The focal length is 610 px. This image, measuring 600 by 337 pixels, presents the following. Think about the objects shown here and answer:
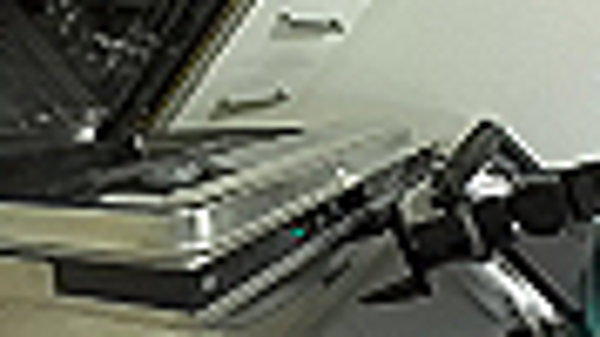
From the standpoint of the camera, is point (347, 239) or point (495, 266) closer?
point (347, 239)

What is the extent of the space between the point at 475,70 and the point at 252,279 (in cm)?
108.8

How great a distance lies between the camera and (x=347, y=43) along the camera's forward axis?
1.58 m

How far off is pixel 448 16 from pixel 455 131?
0.920 feet

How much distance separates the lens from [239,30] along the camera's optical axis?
1.11 meters

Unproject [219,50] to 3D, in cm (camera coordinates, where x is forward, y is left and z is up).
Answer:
(112.5, 14.7, 21.7)

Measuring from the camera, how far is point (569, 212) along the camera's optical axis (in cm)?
68.0

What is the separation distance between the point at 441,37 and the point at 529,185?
0.84 m

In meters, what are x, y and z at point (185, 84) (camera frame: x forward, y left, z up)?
(1.158, 0.213, 0.159)

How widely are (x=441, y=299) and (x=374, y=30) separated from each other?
0.80 metres

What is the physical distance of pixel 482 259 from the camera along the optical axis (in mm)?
723

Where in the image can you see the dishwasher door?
[117, 212]

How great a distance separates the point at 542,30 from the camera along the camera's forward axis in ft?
4.44

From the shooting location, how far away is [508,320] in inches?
36.46

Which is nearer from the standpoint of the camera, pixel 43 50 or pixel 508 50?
pixel 43 50

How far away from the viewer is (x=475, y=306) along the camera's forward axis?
95.2 cm

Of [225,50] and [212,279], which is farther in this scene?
[225,50]

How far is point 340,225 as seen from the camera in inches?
26.09
